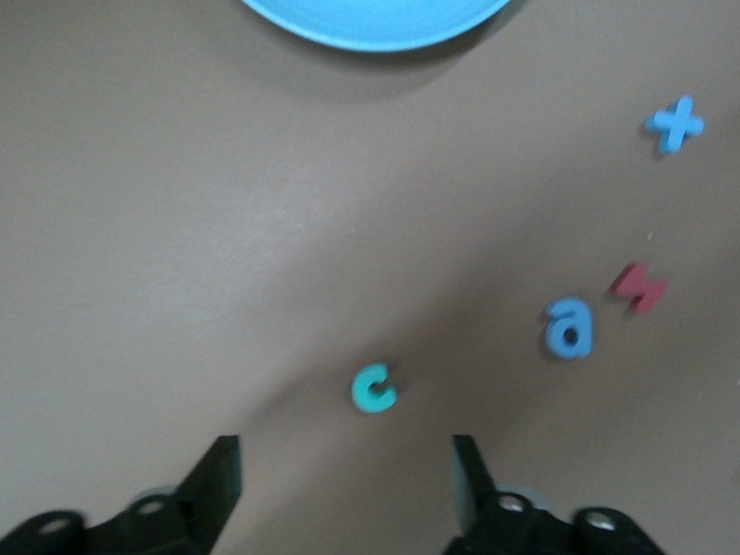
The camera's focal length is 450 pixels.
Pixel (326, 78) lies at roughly 23.9 cm from the camera.
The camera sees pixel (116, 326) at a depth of 24.0 cm.
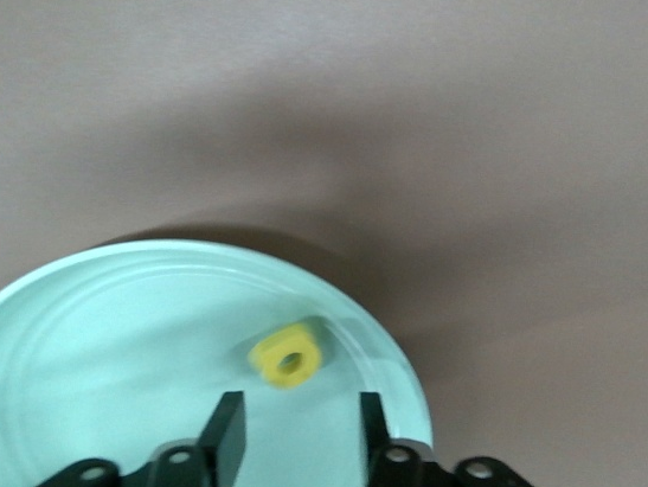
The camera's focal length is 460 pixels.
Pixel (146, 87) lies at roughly 16.0 cm from the camera.
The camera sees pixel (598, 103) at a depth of 17.0 cm.
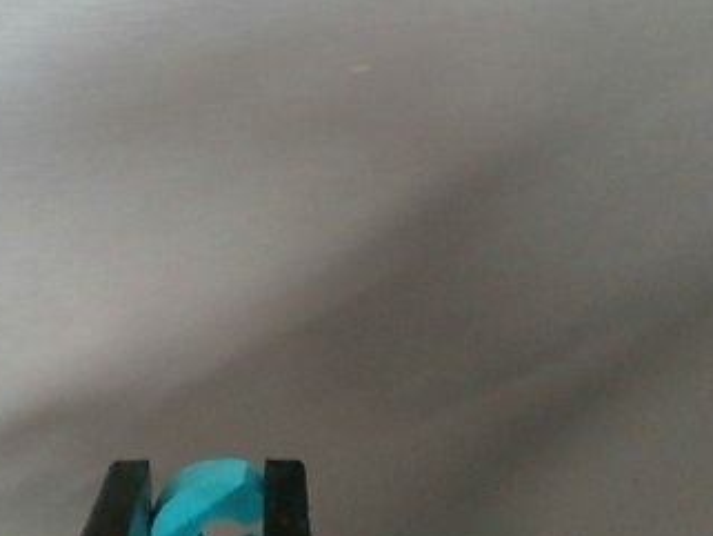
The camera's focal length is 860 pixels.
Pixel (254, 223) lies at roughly 18.0 cm from the camera.
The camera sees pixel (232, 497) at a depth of 15.8 cm.
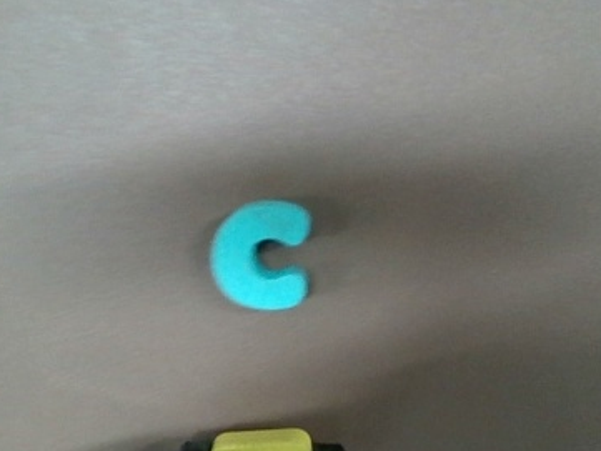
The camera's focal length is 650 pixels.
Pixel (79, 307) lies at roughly 15.4 cm from the camera.
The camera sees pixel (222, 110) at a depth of 14.7 cm.
